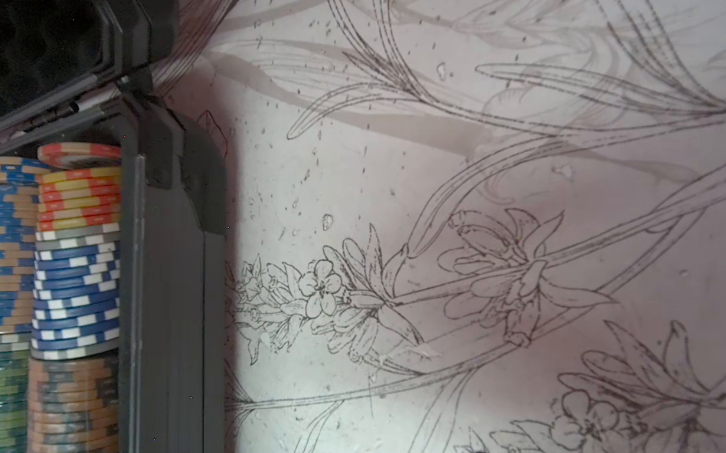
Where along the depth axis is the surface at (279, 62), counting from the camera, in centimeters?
Roughly 18.8cm.
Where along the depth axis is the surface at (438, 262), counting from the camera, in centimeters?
Roughly 14.6cm.
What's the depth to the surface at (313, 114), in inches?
Roughly 6.9in.
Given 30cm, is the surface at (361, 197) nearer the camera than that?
Yep.
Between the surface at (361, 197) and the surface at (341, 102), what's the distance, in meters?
Roughly 0.040m.
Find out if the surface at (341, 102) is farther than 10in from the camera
Nope.
